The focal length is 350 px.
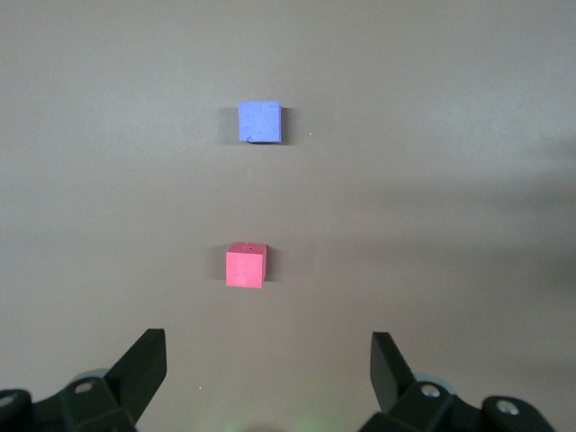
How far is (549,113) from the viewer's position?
567 millimetres

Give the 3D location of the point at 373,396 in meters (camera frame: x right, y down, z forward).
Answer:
(0.161, 0.345, 0.677)

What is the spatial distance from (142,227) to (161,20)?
1.135ft

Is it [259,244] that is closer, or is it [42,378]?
[259,244]

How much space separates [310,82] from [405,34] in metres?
0.167

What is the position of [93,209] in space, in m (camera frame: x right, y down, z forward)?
(-0.354, -0.019, 0.620)

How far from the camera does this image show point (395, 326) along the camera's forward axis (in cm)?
64.8

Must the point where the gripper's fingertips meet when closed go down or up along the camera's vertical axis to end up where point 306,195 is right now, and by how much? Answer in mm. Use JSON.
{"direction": "up", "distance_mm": 104}

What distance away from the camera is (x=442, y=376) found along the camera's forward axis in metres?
0.665

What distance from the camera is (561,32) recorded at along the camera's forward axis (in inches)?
21.38

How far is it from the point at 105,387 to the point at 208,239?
0.529 metres

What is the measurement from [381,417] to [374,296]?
0.573m

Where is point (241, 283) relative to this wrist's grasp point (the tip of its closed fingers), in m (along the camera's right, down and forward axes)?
(-0.072, 0.044, 0.417)

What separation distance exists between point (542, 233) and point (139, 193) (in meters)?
0.712

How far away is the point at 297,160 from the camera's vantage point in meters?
0.594

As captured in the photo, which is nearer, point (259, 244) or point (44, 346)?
point (259, 244)

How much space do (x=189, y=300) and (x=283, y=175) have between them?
0.954 feet

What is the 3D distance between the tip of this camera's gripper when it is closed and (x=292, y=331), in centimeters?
51.3

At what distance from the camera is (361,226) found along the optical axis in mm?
613

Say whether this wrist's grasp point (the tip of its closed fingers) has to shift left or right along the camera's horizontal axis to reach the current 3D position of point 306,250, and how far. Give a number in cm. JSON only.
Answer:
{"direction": "right", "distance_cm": 3.8}

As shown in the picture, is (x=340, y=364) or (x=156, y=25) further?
(x=340, y=364)

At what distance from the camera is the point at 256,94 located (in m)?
0.575

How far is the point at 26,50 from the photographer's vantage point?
22.44 inches

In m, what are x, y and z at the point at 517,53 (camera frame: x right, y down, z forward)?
(0.362, -0.265, 0.550)

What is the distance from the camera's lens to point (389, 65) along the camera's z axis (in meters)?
0.560
